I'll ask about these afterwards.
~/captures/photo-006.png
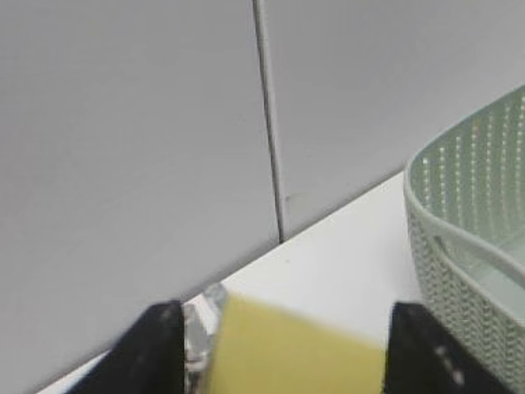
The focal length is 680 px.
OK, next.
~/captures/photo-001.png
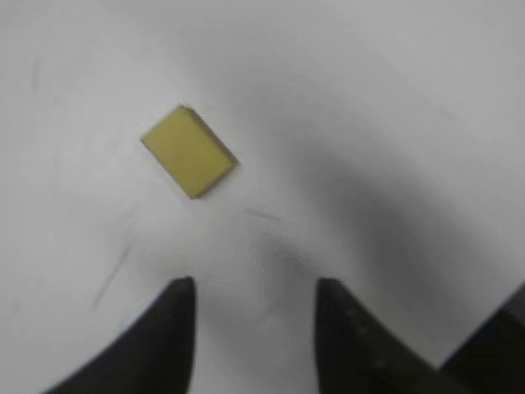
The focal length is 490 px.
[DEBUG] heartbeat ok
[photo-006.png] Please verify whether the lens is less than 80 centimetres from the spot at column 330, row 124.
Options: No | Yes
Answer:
Yes
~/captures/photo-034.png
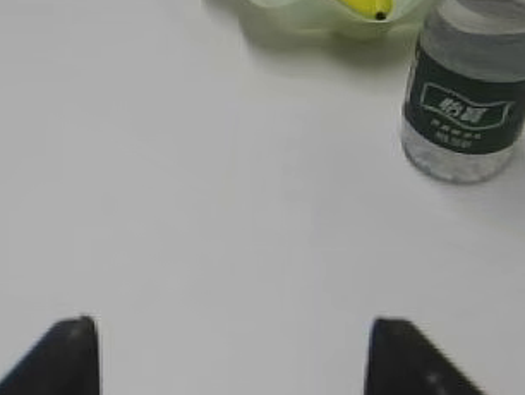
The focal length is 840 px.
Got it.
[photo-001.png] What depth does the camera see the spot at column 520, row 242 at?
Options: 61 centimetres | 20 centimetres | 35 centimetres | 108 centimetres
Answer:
20 centimetres
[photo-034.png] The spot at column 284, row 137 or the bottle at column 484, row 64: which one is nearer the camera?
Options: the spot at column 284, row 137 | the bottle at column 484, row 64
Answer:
the bottle at column 484, row 64
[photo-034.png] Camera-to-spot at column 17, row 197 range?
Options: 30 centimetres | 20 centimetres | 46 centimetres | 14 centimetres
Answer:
46 centimetres
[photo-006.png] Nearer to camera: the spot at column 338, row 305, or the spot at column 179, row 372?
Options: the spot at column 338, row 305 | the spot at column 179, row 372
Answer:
the spot at column 179, row 372
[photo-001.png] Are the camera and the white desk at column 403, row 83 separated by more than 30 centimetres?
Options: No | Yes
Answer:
No
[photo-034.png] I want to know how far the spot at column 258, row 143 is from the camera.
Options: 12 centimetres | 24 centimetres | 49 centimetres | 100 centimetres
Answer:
49 centimetres
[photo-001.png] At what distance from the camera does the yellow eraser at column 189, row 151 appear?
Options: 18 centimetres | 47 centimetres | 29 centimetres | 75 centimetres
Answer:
18 centimetres
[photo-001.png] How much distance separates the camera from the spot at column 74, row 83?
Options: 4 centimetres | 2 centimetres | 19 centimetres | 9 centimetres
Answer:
19 centimetres
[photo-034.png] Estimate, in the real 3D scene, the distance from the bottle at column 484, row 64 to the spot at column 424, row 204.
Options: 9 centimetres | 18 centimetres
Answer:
9 centimetres
